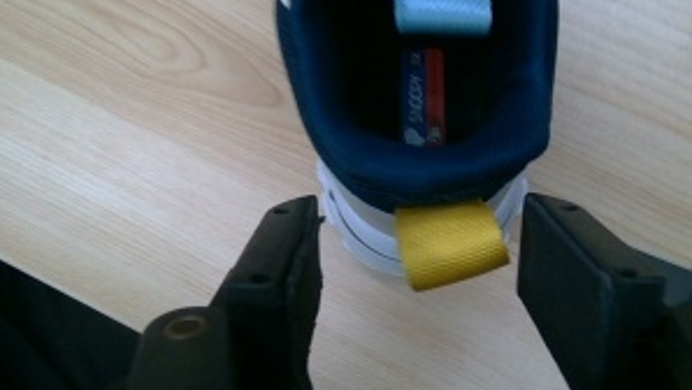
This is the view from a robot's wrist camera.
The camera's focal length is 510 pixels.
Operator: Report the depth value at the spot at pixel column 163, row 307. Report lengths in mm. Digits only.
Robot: 224
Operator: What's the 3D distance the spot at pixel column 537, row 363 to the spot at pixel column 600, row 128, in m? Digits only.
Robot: 0.098
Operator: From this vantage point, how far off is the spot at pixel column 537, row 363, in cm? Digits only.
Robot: 20.0
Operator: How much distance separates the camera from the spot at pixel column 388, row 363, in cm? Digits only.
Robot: 21.0
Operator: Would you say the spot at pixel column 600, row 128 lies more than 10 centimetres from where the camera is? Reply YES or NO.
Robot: YES.
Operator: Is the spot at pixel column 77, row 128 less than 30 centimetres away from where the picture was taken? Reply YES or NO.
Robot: YES.
